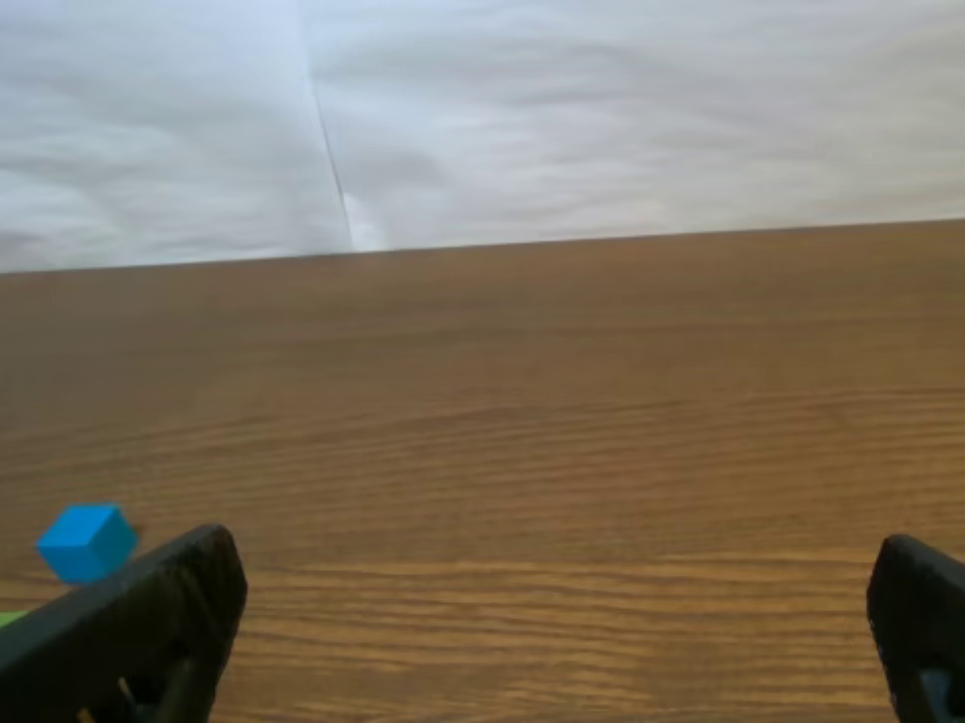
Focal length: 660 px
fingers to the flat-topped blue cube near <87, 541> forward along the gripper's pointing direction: 0.13m
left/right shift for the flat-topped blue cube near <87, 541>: 0.23m left
